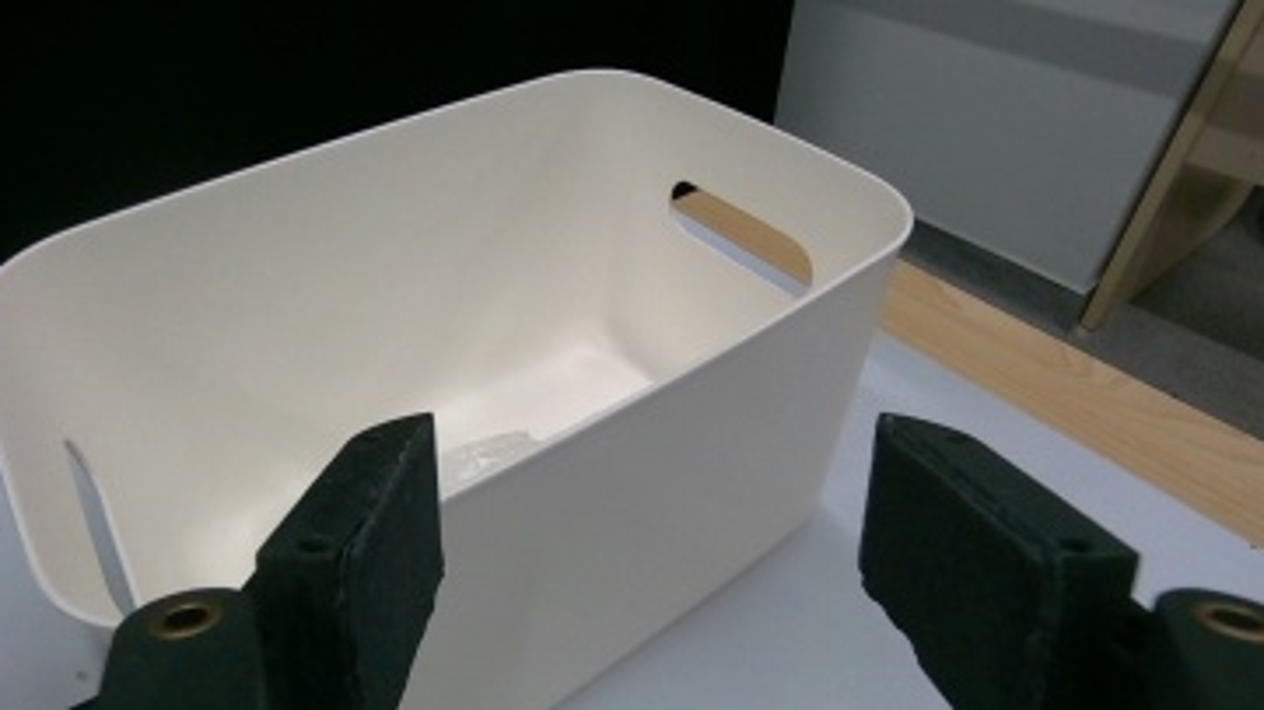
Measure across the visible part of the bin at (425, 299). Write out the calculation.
True span ~ 22.4 cm
Edges: (382, 128), (572, 695)
Apparent span = sqrt((572 - 382)**2 + (695 - 128)**2) = 598 px
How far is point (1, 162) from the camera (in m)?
0.747
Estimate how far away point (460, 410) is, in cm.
38.3
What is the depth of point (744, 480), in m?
0.252
